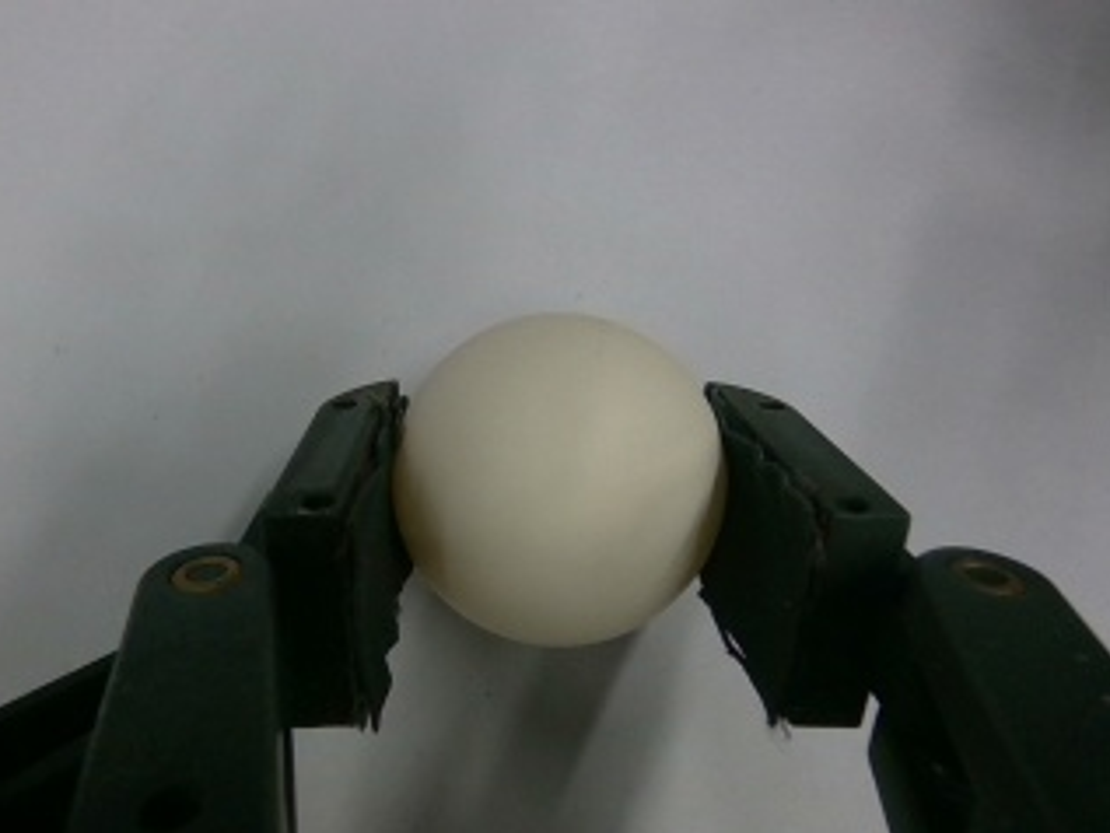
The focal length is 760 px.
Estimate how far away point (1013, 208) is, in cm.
13.9
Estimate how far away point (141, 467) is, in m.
0.117
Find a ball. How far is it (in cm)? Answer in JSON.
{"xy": [558, 474], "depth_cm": 6.9}
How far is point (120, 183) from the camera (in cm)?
12.9
